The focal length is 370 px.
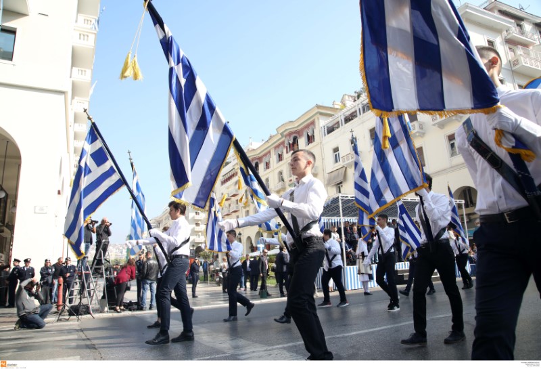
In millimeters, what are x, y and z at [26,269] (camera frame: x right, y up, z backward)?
(-7371, -2576, -11312)

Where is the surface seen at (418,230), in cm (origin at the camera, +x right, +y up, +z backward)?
(441, -137, -1117)

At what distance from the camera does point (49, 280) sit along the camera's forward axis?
12.0 metres

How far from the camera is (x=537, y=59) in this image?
29984mm

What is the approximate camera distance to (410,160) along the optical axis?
22.0 ft

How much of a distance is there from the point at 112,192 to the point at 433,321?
23.1 feet

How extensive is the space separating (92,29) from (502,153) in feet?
68.7

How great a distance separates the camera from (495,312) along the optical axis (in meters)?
1.97

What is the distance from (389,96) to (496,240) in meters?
1.24

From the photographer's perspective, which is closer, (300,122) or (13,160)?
(13,160)

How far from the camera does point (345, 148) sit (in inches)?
1321

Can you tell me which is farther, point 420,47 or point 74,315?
point 74,315

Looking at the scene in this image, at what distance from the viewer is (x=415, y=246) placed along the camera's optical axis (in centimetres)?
1071

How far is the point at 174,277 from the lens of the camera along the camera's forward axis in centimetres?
539

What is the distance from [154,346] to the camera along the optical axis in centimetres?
504

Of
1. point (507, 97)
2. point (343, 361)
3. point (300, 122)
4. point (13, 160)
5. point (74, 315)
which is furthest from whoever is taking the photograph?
point (300, 122)

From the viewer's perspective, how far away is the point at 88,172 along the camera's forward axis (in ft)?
28.1

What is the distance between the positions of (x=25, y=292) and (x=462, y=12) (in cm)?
3192

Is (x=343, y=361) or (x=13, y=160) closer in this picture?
(x=343, y=361)

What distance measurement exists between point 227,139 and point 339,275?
19.7 ft

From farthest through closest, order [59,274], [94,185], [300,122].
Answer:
[300,122] > [59,274] > [94,185]

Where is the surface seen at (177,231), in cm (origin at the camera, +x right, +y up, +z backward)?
(-141, -71, -566)

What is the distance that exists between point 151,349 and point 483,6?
36.8 m
